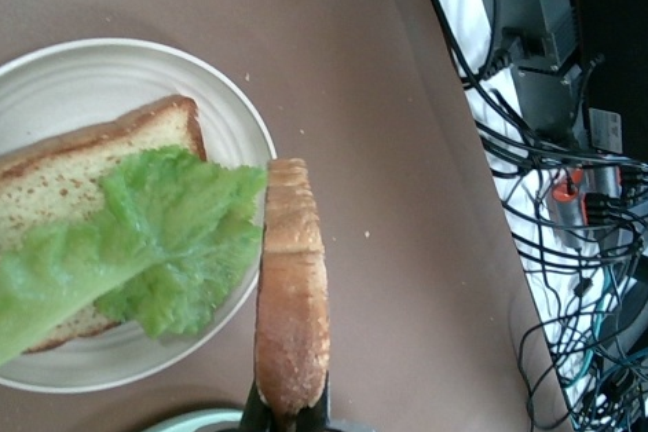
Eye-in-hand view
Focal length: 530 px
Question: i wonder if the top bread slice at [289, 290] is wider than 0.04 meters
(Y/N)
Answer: N.

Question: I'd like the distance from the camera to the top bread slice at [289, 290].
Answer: 0.142 meters.

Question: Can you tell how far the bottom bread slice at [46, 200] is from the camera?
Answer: 0.254 meters.

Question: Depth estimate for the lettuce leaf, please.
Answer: 0.266 meters.

